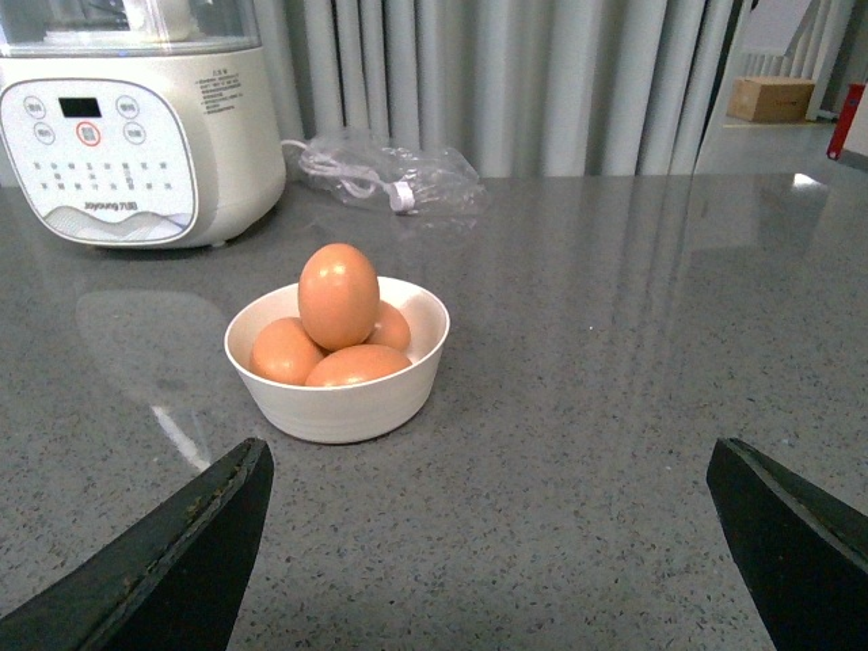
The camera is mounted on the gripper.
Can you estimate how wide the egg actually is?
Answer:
About 4.3 cm, judging by the image.
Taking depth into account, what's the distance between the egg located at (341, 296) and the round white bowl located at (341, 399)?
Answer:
About 5.4 cm apart.
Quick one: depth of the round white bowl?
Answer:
About 24.7 cm from the camera.
